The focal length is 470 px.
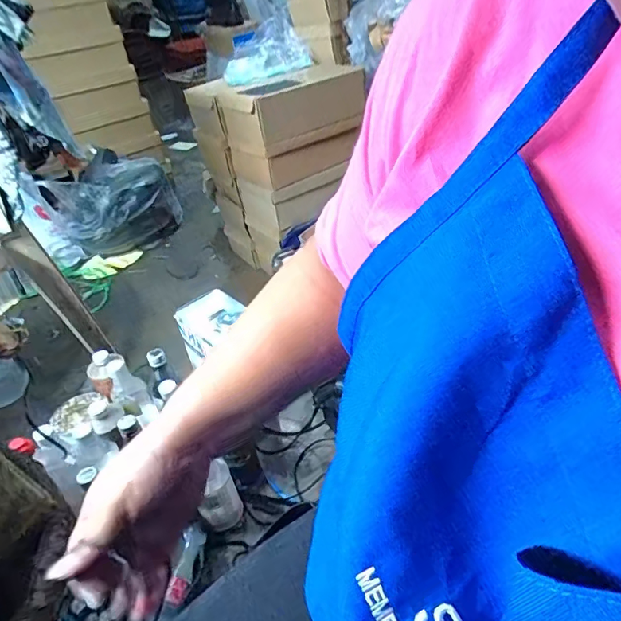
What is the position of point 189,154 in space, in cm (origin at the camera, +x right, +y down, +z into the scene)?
(-57.3, -74.3, 223.5)

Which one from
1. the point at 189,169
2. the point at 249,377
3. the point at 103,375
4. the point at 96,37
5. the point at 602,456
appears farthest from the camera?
the point at 189,169

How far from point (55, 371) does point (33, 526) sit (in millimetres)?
775

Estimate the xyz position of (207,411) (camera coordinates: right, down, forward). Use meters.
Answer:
(-0.079, 0.077, 0.359)

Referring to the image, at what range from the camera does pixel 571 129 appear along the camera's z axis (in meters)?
0.17

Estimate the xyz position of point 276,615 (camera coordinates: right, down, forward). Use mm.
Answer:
(-21, 189, 292)

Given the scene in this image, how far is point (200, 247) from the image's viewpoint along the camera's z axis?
1.58 meters

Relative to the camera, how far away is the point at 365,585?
157mm

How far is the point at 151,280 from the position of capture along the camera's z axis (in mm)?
1457

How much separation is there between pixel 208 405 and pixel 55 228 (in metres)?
1.42

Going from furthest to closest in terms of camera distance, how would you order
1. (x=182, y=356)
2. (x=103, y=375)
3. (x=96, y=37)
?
1. (x=96, y=37)
2. (x=182, y=356)
3. (x=103, y=375)

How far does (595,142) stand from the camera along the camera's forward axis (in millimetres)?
165

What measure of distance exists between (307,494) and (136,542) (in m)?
0.48

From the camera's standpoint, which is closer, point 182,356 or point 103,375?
point 103,375

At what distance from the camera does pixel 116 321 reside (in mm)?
1317

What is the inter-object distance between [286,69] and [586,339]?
1261mm

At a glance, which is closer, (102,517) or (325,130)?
(102,517)

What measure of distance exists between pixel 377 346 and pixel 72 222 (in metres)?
1.47

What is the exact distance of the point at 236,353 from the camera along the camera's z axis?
373 mm

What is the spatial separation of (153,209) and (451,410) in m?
1.59

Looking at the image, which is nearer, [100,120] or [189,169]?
[100,120]

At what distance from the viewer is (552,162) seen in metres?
0.17

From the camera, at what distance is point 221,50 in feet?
7.31
